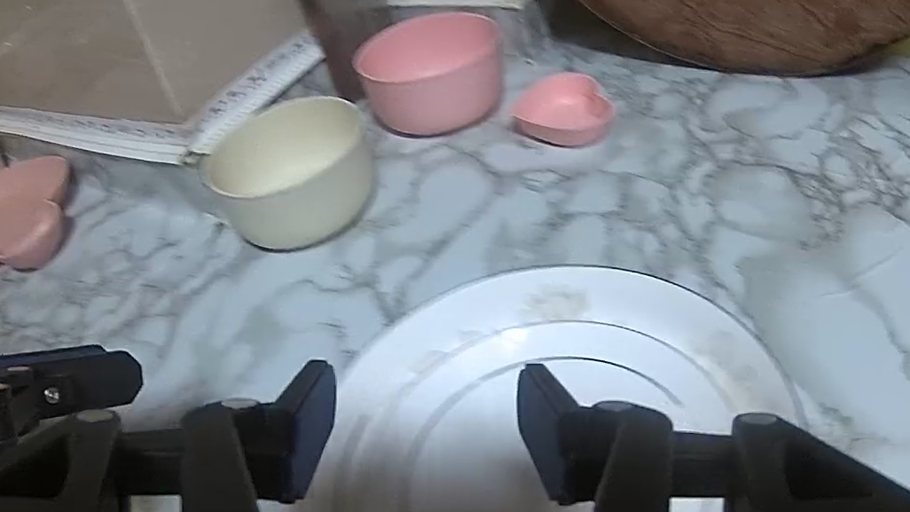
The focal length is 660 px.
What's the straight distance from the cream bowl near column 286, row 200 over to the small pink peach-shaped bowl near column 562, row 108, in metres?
Around 0.207 metres, point to point.
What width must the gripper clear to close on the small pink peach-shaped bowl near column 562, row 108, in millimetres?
The small pink peach-shaped bowl near column 562, row 108: about 71 millimetres.
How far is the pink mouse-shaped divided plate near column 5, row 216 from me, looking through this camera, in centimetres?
Close to 56.6 centimetres.
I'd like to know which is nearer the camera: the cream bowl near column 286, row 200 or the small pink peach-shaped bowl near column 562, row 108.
The cream bowl, it seems.
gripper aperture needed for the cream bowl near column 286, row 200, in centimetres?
Around 10.1 centimetres, I'd say.
